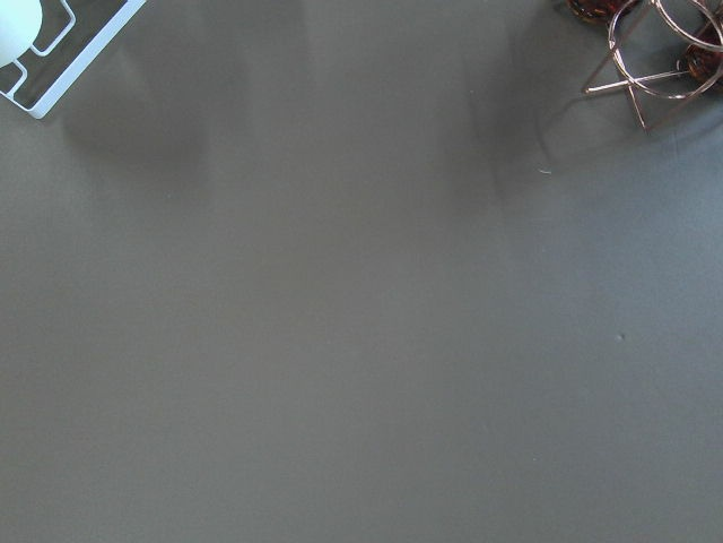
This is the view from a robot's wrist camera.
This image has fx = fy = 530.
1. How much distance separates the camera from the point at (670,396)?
Its depth is about 39.3 centimetres.
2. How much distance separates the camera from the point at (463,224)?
Its depth is about 41.4 centimetres.
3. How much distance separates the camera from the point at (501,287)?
Its depth is about 40.6 centimetres.
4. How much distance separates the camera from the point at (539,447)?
Its depth is about 38.6 centimetres.
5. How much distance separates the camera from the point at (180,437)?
Its depth is about 38.5 centimetres.
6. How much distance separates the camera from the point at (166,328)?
Its depth is about 39.9 centimetres.
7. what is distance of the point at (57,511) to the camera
About 37.5 centimetres from the camera.
